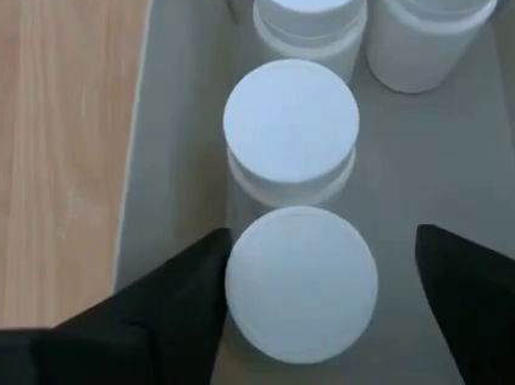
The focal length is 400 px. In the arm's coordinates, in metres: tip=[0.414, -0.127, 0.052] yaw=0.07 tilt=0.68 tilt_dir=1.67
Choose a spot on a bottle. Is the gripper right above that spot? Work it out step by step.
Bottle: pixel (300, 274)
Spot straight below the gripper: (321, 238)
Offset right in the picture ≈ -0.007 m
Offset up in the picture ≈ -0.012 m
Picture right, in the arm's axes = (cos(yaw), sin(yaw)) = (cos(0.07), sin(0.07)) = (0.998, 0.070)
Picture up, in the arm's axes = (-sin(yaw), cos(yaw)) = (-0.070, 0.998)
Move = offset right × picture right + offset up × picture up = -0.007 × (0.998, 0.070) + (-0.012) × (-0.070, 0.998) = (-0.006, -0.012) m
Target = tip + move = (0.414, -0.127) + (-0.006, -0.012) = (0.408, -0.139) m
Length of the move = √((-0.006)² + (-0.012)²) = 0.013 m
Lined up (within 0.02 m)? 0.013 < 0.02, so yes
